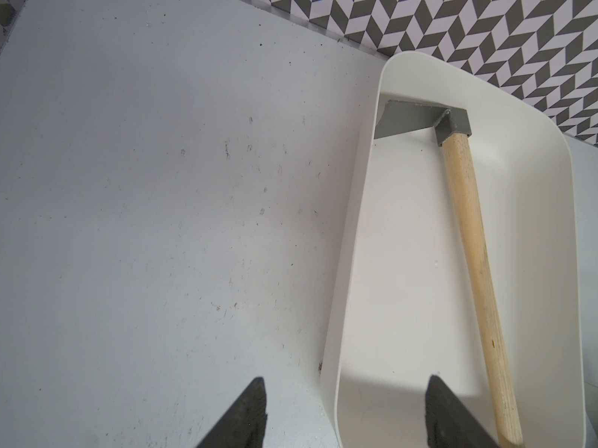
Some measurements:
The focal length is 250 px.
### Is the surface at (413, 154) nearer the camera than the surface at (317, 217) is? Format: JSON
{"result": false}

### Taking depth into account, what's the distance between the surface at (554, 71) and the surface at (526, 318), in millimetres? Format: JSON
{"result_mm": 336}

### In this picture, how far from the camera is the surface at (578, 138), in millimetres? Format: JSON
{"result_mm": 423}

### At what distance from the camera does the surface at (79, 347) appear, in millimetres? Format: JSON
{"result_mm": 228}

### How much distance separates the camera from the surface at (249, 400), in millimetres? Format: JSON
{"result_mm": 78}

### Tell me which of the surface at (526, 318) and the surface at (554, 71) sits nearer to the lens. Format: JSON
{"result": "surface at (526, 318)"}

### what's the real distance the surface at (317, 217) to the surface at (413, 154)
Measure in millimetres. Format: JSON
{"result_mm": 167}

